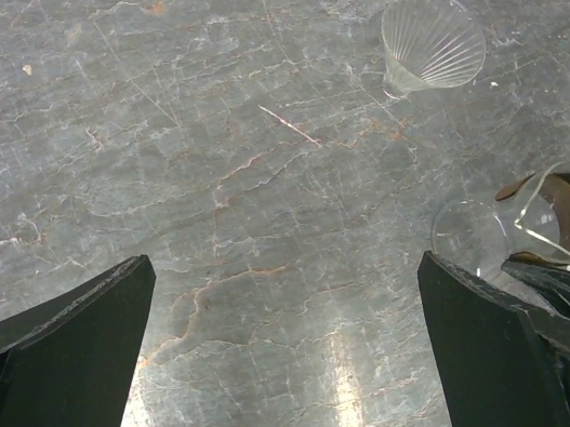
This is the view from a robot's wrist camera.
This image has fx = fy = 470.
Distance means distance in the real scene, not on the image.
Between the spot at pixel (362, 71) and the spot at pixel (358, 334), the distance is 254 mm.
Measured point to point, the spot at pixel (227, 331) and the spot at pixel (517, 335) are 318 mm apart.
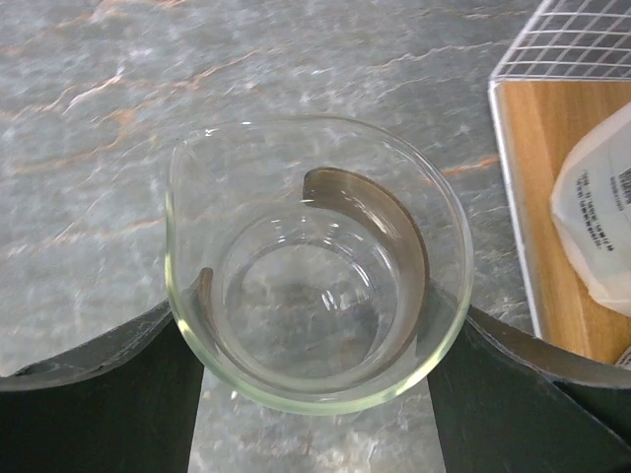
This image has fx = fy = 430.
Between the spot at pixel (48, 100) and the spot at pixel (71, 439), the distance is 257 mm.
Measured point to point, the spot at pixel (522, 194) and the spot at pixel (450, 75) are 93 mm apart.
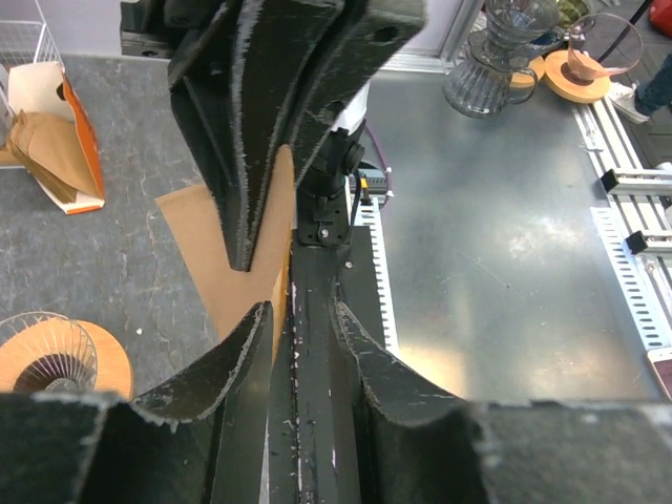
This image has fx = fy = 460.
Between the spot at pixel (358, 121) and the spot at pixel (68, 344), the distance is 370 mm.
Measured point to point, the spot at pixel (301, 124) and the spot at pixel (487, 86) are 681 mm apart.
